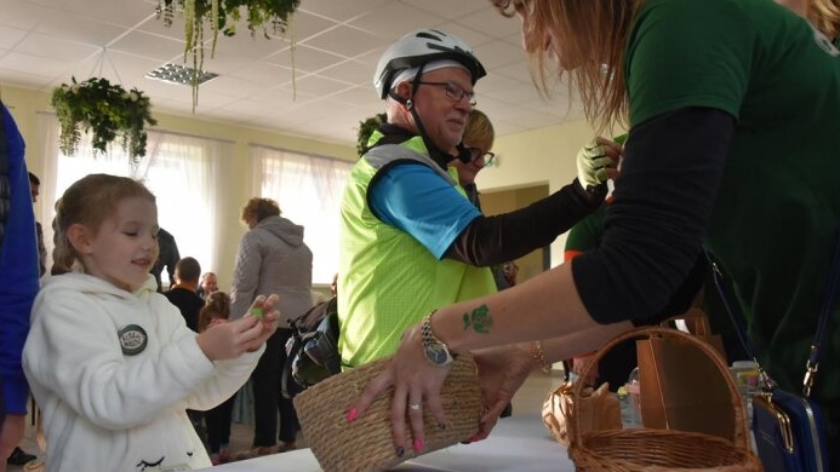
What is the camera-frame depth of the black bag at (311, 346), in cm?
186.5
